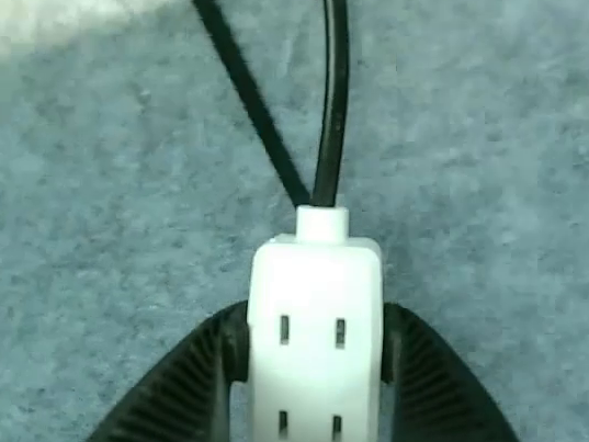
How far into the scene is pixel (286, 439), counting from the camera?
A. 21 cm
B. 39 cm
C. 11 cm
C
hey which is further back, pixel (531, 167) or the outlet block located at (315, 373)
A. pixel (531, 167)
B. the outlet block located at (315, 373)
A
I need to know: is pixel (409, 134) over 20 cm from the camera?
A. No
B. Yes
A
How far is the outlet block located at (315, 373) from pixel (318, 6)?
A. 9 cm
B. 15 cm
A
